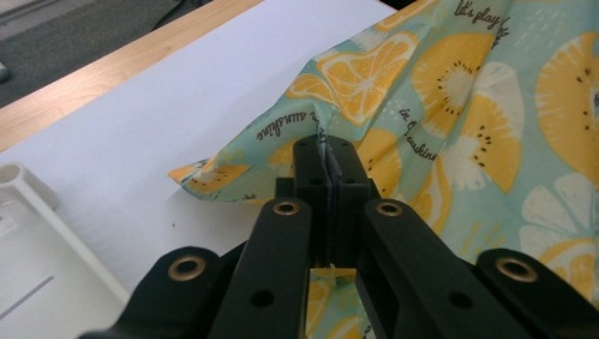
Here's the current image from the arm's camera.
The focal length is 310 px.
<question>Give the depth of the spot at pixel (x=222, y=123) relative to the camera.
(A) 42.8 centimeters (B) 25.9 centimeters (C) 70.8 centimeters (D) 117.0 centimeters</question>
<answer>B</answer>
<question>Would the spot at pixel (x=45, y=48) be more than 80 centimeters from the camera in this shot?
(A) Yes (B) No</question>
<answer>A</answer>
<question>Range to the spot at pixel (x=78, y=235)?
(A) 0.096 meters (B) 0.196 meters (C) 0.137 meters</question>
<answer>B</answer>
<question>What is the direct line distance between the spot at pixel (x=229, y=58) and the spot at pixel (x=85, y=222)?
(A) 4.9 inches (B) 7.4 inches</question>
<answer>B</answer>
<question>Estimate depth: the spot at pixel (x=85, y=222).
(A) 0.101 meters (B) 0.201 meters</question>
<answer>B</answer>
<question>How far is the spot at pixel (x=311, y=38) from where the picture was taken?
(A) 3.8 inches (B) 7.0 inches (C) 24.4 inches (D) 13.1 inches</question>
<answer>D</answer>
